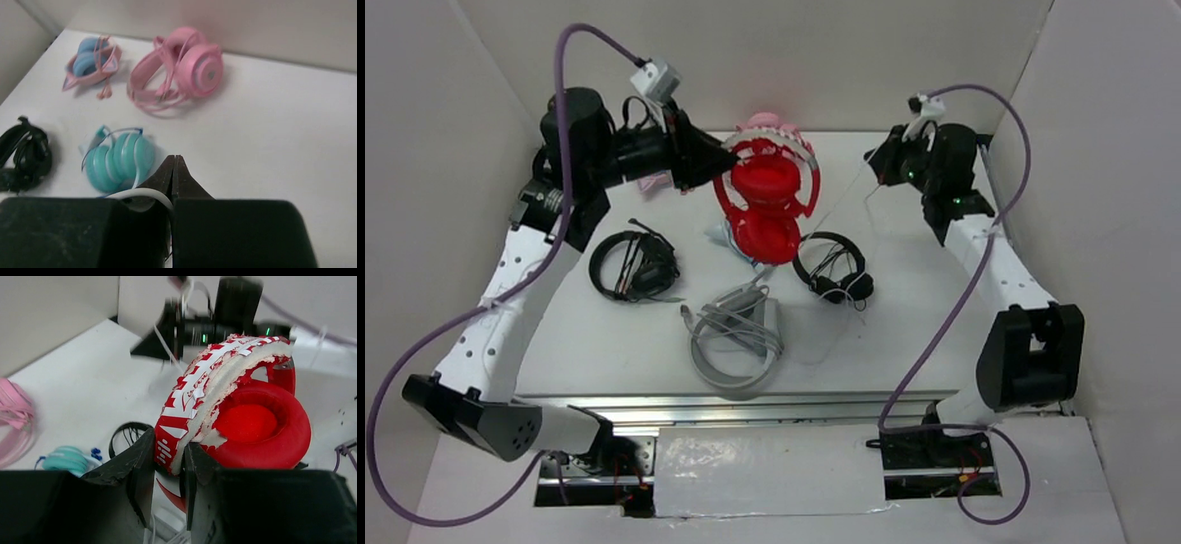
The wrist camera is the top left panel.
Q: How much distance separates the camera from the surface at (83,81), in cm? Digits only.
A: 56.1
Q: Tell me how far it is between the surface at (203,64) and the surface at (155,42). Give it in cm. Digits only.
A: 12.8
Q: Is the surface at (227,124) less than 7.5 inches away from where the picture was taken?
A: No
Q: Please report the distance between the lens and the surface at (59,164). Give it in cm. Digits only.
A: 51.0
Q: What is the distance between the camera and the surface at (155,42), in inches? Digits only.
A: 18.4
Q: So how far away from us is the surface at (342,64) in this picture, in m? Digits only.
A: 0.418
